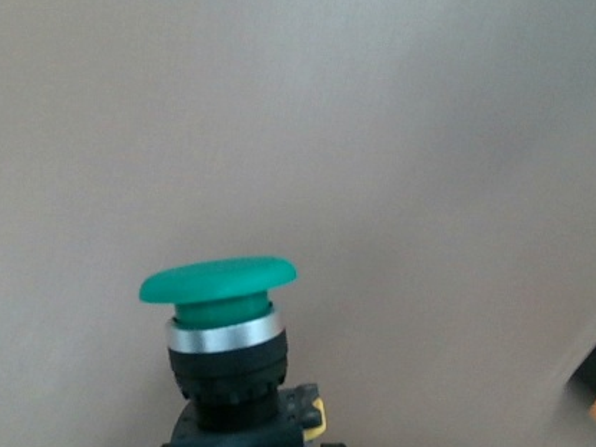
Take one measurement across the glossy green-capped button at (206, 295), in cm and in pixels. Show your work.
True span ≈ 3.4 cm
Edge pixels: (152, 303), (286, 284)
Apparent span = √((286 − 152)² + (303 − 284)²) = 135 px
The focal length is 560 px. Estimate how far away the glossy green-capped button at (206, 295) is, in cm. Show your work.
Distance = focal length × true span ÷ apparent span = 560 × 3.4 ÷ 135 = 14.1 cm
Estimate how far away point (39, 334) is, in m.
0.342
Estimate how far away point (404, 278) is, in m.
0.330
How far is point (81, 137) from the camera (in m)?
0.314
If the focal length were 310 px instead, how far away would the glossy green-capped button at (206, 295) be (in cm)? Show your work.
Distance = focal length × true span ÷ apparent span = 310 × 3.4 ÷ 135 = 7.8 cm
